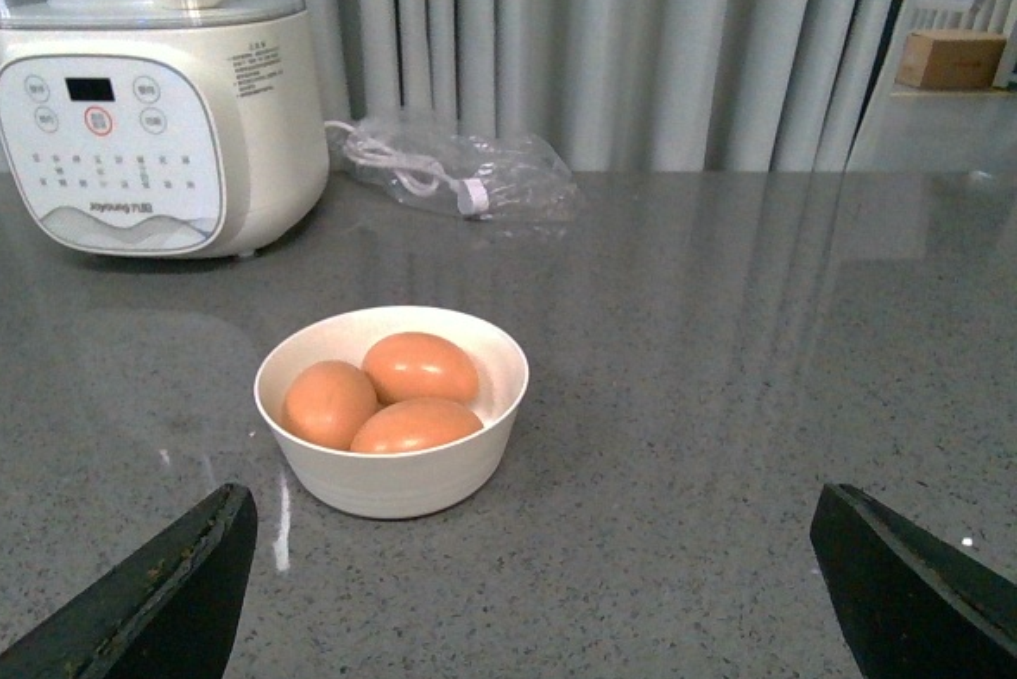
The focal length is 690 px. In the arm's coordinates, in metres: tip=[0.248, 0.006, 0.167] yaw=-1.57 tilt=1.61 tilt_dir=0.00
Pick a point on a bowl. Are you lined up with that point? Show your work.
Bowl: at (392, 475)
Going straight down, the gripper lands: below the image
Error right in the image ≈ -0.038 m
Error up in the image ≈ 0.128 m
Image right, in the arm's axes = (cos(yaw), sin(yaw)) = (cos(-1.57), sin(-1.57)) = (0.001, -1.000)
Image up, in the arm's axes = (-sin(yaw), cos(yaw)) = (1.000, 0.001)
Move = error right × image right + error up × image up = -0.038 × (0.001, -1.000) + 0.128 × (1.000, 0.001) = (0.128, 0.038) m
Target = tip + move = (0.248, 0.006) + (0.128, 0.038) = (0.376, 0.044) m
Distance to move = √(0.128² + 0.038²) = 0.134 m
Lined up (within 0.02 m)? 0.134 ≥ 0.02, so no
